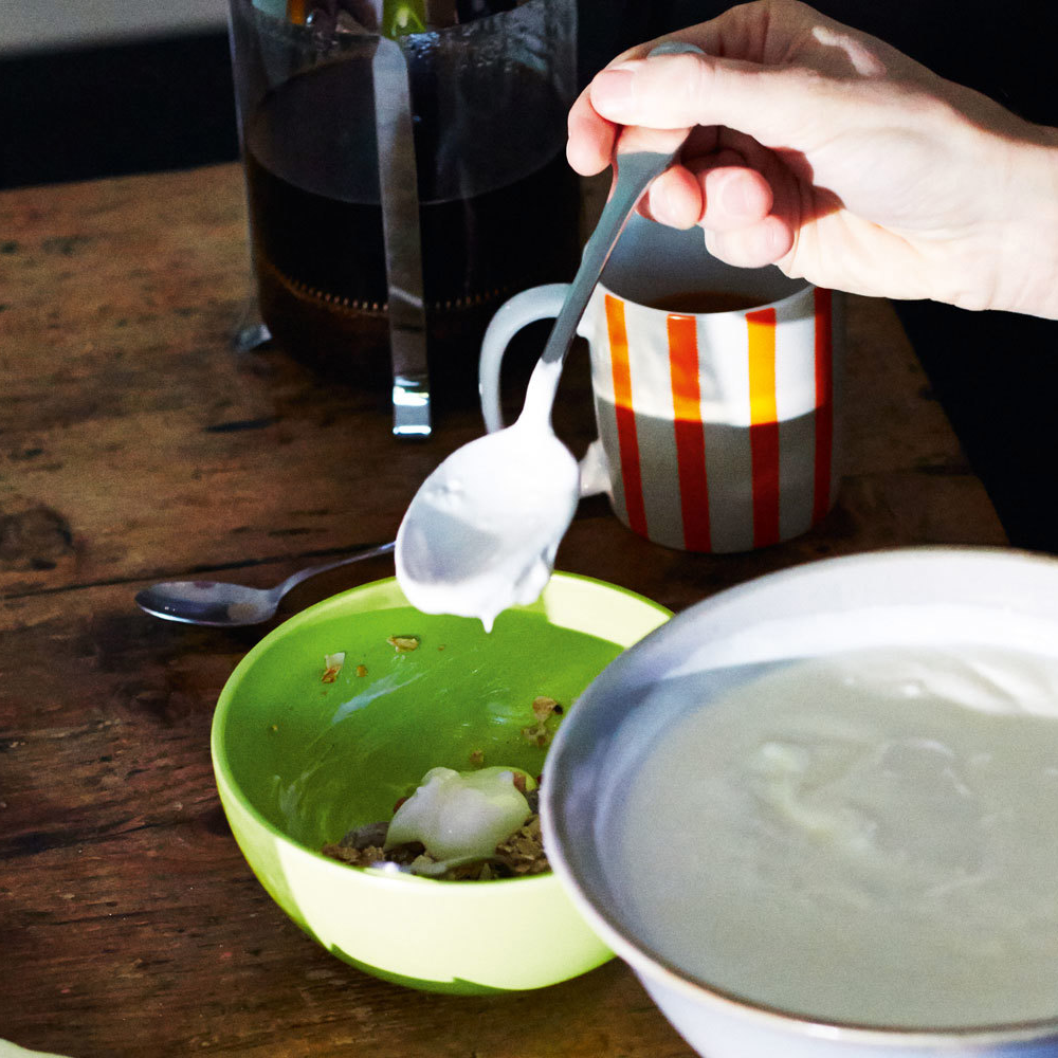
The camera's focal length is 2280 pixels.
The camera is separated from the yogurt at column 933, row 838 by 57.8 cm.
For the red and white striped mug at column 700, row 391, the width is 9.2 cm.
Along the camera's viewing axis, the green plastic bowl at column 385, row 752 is 71.1 cm out.
